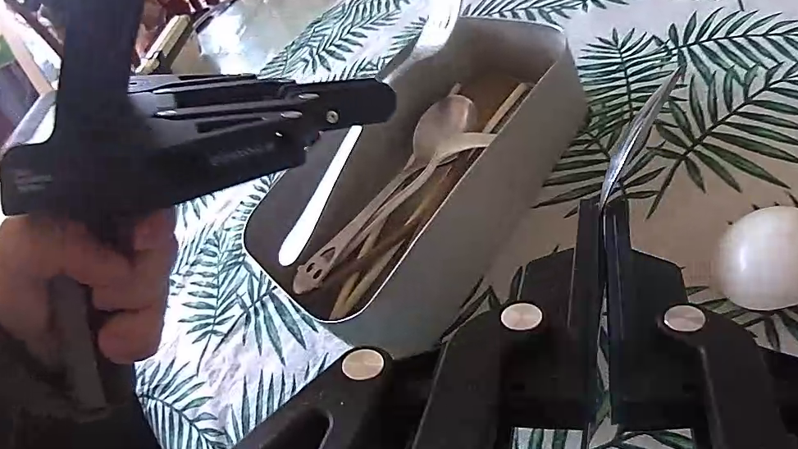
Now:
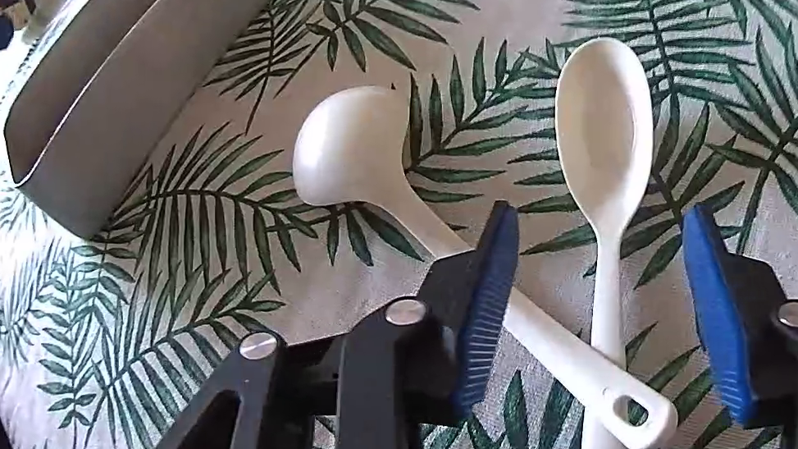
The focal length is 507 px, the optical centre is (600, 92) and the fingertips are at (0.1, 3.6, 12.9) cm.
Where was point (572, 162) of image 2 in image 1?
out of view
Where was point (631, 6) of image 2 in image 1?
out of view
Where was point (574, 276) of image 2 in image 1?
out of view
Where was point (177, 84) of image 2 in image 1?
[513, 207]
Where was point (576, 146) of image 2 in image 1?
out of view
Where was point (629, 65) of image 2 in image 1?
out of view
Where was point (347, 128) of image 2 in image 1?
out of view
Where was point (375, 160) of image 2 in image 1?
out of view
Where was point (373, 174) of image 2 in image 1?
out of view
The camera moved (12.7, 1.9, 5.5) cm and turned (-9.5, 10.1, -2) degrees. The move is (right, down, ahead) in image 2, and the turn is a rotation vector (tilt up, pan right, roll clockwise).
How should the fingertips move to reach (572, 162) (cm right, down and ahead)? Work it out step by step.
Match in image 1: out of view, so can't triangulate
Depth ≈ 15.9 cm
Right of the camera = (x − centre x) × depth / focal length = (572 − 600) × 15.9 / 507 = -0.9 cm
Down from the camera = (y − centre y) × depth / focal length = (162 − 92) × 15.9 / 507 = 2.2 cm
From the fingertips = (right, down, depth) − fingertips = (-0.9, 2.2, 15.9) − (0.1, 3.6, 12.9) = (-1.0, -1.4, 3.0) cm
Between the fingers? no
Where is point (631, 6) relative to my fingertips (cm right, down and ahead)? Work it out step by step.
Match in image 1: out of view, so can't triangulate
Depth ≈ 21.4 cm
Right of the camera = (x − centre x) × depth / focal length = (631 − 600) × 21.4 / 507 = 1.3 cm
Down from the camera = (y − centre y) × depth / focal length = (6 − 92) × 21.4 / 507 = -3.6 cm
From the fingertips = (right, down, depth) − fingertips = (1.3, -3.6, 21.4) − (0.1, 3.6, 12.9) = (1.2, -7.2, 8.5) cm
Between the fingers? no
